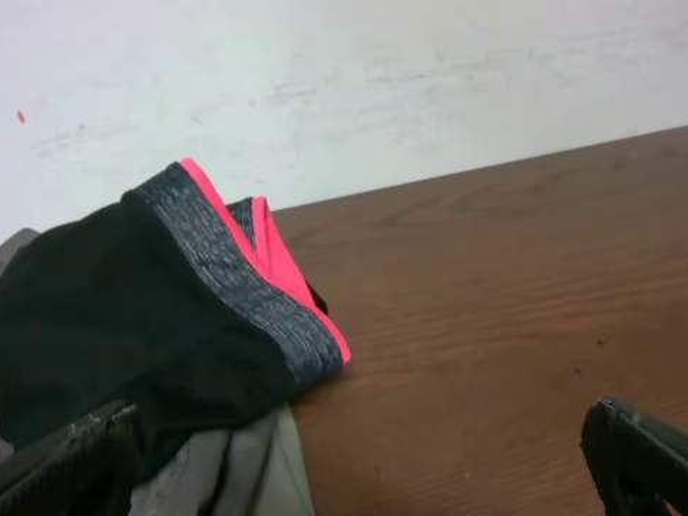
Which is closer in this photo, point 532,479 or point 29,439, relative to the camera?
point 29,439

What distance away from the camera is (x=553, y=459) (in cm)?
26.4

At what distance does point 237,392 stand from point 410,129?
461 mm

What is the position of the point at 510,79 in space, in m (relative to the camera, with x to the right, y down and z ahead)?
(0.224, -0.239, 0.613)

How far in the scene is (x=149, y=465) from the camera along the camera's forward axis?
0.222 metres

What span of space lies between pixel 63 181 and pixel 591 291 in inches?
22.34

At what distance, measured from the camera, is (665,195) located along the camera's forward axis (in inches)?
20.49

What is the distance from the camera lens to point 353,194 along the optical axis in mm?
637

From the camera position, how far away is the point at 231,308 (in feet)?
0.921

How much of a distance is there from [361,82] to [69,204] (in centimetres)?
37.5

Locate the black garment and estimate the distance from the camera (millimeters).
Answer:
[106, 330], 251 millimeters

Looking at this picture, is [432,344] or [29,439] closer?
[29,439]

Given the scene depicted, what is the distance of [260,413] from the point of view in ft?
0.866

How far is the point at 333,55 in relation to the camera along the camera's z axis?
1.798 ft

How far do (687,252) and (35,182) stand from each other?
26.98 inches

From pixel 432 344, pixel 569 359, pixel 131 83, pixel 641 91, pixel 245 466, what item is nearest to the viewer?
pixel 245 466

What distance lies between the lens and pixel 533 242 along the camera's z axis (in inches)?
18.50

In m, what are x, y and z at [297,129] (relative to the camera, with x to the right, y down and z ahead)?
(-0.057, -0.158, 0.578)

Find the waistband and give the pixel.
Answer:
(248,280)
